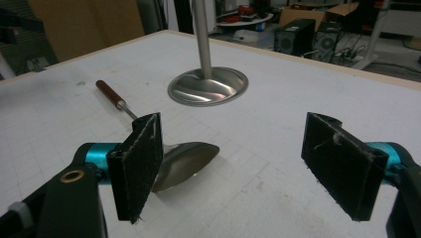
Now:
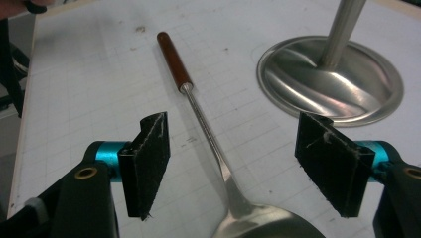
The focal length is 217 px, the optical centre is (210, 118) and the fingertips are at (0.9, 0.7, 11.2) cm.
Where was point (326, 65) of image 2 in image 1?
[205, 77]
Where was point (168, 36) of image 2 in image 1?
[104, 82]
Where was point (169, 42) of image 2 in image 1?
[105, 85]
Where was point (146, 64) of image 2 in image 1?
[89, 101]
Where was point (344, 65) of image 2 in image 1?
[215, 75]
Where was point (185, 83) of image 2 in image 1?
[119, 101]
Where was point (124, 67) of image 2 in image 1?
[72, 106]
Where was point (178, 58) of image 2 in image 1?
[113, 91]
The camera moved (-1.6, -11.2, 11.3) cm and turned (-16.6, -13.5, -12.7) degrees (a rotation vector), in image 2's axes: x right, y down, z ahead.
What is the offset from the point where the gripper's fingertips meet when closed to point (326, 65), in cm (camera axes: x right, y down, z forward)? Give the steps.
Same point in image 1: (205, 77)
Lens distortion: small
Corrected for the turn = (205, 77) rotated by (16.6, 13.5, 12.7) degrees = (277, 10)
Shift in y = 10 - 65 = -55 px
Pixels from centre = 10 - 118 = -108 px
Depth = (focal length * move down - pixels from centre * move ahead) / shift = (217 * (-11.2) - (-108) * 11.3) / (-55) = (-2430.4 - (-1220.4)) / (-55) = -1210 / (-55) = 22.0 cm
Right of the camera = (x - centre x) * depth / focal length = (326 - 210) * 22.0 / 217 = 11.8 cm
Down from the camera = (y - centre y) * depth / focal length = (65 - 118) * 22.0 / 217 = -5.4 cm
From the fingertips = (right, down, depth) - fingertips = (11.8, -5.4, 22.0) - (0.9, 0.7, 11.2) = (10.9, -6.1, 10.8) cm
Between the fingers? no
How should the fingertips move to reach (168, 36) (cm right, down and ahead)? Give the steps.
Same point in image 1: (104, 82)
Lens distortion: small
Corrected for the turn = (104, 82) rotated by (16.6, 13.5, 12.7) degrees = (171, 0)
Shift in y = 0 - 36 = -36 px
Pixels from centre = 0 - 118 = -118 px
Depth = (focal length * move down - pixels from centre * move ahead) / shift = (217 * (-11.2) - (-118) * 11.3) / (-36) = (-2430.4 - (-1333.4)) / (-36) = -1097 / (-36) = 30.5 cm
Right of the camera ~ -6.0 cm
Down from the camera ~ -11.7 cm
From the fingertips = (right, down, depth) - fingertips = (-6.0, -11.7, 30.5) - (0.9, 0.7, 11.2) = (-6.9, -12.4, 19.3) cm
Between the fingers? no
